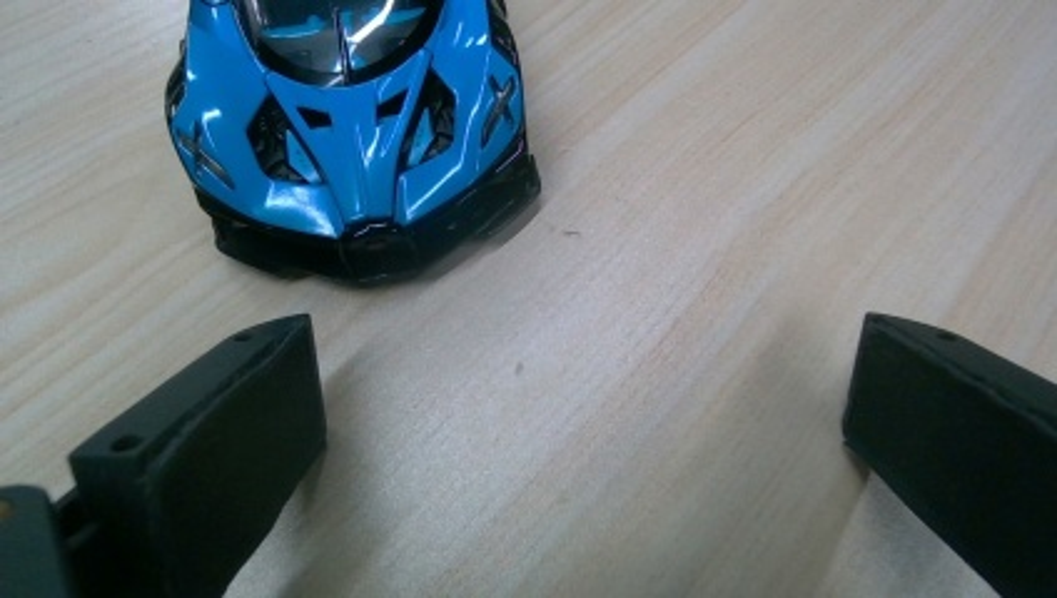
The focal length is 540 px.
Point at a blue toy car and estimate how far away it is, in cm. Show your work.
Location: (347, 100)
Opposite edges: (173, 140), (524, 140)
Apparent size = 524 − 173 = 351 px
Actual size ≈ 6.7 cm
Depth = focal length × actual size ÷ apparent size = 540 × 6.7 ÷ 351 = 10.3 cm
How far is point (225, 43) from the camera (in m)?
0.107
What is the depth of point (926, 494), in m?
0.072
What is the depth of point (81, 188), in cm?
12.3
